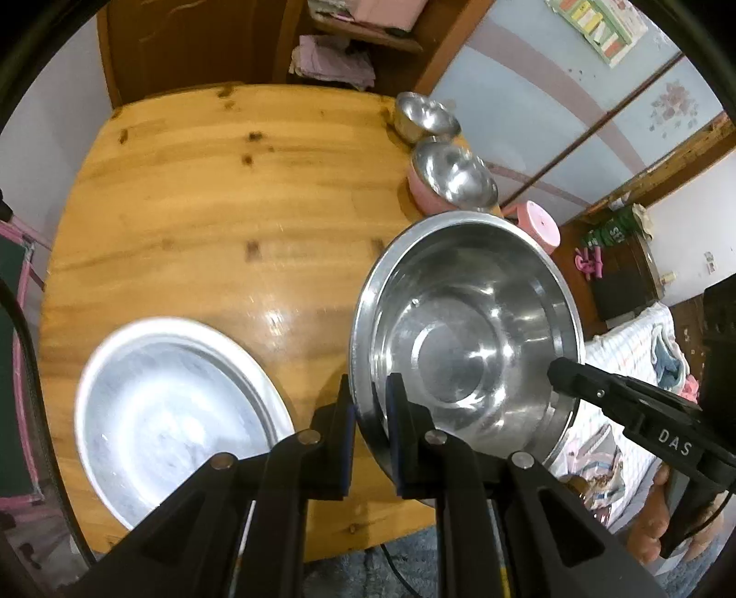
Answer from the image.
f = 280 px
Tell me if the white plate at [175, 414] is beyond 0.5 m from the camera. no
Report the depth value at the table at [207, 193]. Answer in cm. 26.6
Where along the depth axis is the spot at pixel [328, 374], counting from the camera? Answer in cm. 25.8
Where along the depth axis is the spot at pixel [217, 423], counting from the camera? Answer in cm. 20.0
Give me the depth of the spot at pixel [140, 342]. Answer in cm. 19.2
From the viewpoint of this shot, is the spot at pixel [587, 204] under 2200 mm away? yes
